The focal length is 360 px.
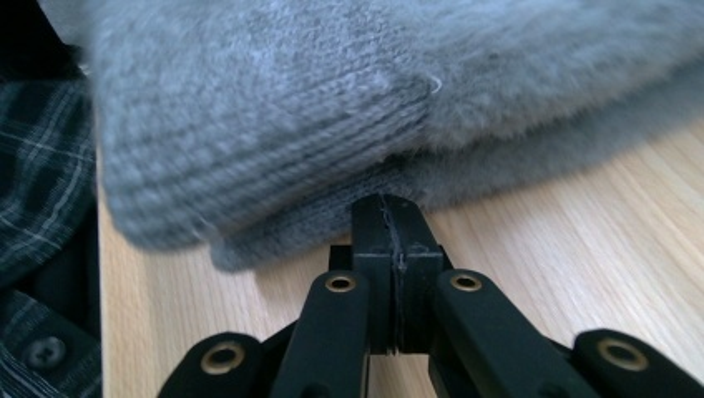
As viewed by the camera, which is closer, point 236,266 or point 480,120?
point 480,120

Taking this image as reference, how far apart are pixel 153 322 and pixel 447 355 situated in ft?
0.36

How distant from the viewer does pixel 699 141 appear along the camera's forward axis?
4.81 inches

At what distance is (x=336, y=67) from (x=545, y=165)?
83mm

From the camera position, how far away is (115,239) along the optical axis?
0.15 m

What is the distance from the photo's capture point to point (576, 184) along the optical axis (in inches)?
4.77

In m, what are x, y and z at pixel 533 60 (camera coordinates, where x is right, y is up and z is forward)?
(0.051, 0.039, 0.100)

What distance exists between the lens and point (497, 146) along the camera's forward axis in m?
0.12

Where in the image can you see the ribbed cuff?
(274,125)

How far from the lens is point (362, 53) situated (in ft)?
0.26

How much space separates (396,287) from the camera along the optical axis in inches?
3.00

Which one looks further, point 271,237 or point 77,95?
point 77,95

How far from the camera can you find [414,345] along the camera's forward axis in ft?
0.25

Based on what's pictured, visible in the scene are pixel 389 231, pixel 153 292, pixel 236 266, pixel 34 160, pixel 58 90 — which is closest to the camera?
pixel 389 231

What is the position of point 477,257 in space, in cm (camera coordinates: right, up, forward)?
(3.9, -1.8, 11.2)

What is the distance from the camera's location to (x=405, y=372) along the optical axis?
3.71 inches

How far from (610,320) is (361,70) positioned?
11.0cm

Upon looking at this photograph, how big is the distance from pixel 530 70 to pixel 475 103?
30 mm
